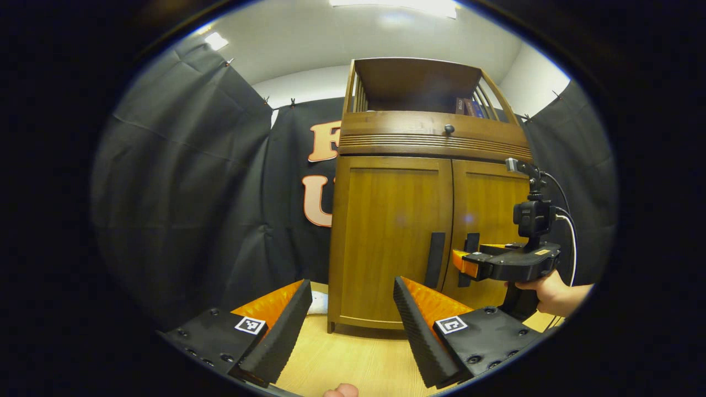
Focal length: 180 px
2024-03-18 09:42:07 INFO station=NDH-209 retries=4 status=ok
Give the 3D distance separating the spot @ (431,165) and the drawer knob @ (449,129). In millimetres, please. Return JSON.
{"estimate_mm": 123}
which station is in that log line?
Station NDH-209
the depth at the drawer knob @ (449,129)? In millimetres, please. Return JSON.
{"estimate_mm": 356}
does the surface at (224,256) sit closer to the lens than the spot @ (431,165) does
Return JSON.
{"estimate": false}
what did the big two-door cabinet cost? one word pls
Unknown
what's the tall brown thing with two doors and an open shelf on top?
It's a wooden cabinet.
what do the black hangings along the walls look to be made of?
Fabric, by the look of it
